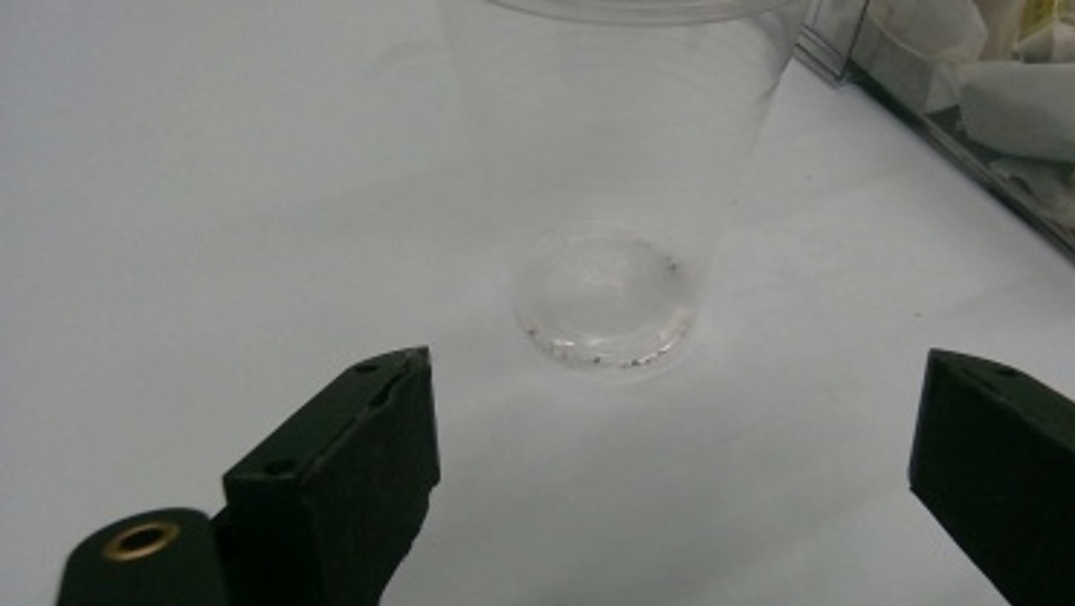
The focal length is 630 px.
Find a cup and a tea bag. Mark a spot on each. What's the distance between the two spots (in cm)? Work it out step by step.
Cup: pixel (615, 88), depth ≈ 8.7 cm
Tea bag: pixel (1038, 108), depth ≈ 18.2 cm
Offset in the image plane ≈ 12.8 cm
Depth offset = 18.2 - 8.7 = 9.5 cm
Total distance = √(offset in the image plane² + depth offset²) = √(12.8² + 9.5²) = 15.9 cm
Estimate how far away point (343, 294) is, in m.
0.170
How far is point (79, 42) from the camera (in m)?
0.235
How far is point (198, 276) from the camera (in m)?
0.171
